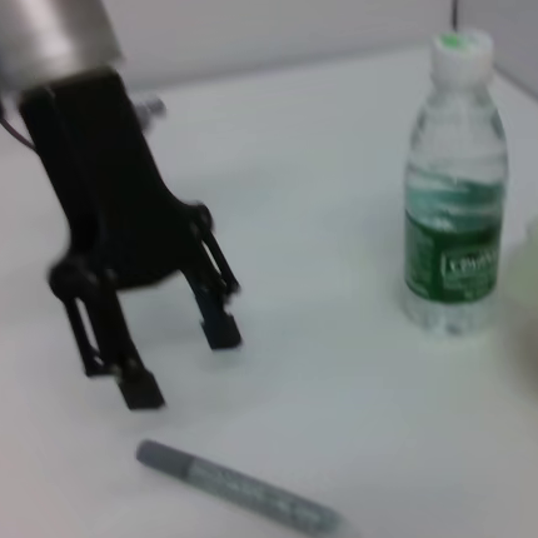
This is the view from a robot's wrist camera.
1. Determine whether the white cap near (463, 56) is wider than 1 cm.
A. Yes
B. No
A
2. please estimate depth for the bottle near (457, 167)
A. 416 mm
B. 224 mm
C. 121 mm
A
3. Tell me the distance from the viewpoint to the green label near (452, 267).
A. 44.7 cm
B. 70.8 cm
A
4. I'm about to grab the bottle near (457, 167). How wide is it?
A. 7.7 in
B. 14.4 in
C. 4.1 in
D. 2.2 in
D
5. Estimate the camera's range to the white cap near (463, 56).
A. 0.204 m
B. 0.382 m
B
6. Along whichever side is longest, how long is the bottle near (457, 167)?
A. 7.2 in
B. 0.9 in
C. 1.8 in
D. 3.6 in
A
